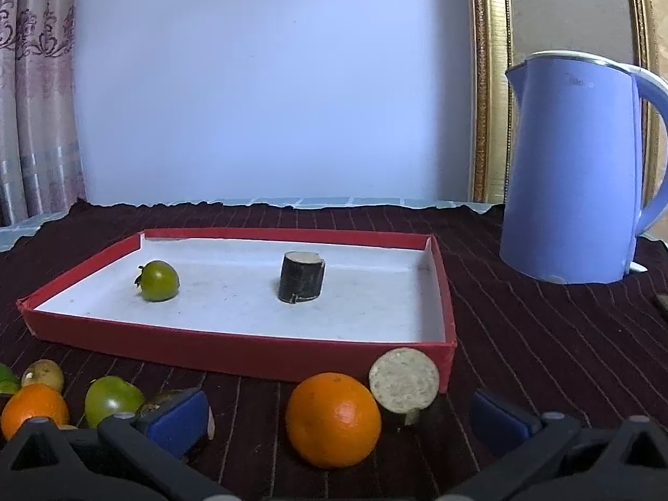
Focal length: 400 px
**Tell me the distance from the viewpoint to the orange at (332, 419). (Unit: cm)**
15.2 centimeters

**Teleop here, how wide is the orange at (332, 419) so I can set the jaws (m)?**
0.041 meters

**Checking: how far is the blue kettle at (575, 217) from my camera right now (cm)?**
31.7 centimeters

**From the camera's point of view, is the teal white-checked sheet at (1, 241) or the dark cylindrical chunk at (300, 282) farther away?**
The teal white-checked sheet

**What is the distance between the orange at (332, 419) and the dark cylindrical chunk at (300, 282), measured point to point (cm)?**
16.1 centimeters

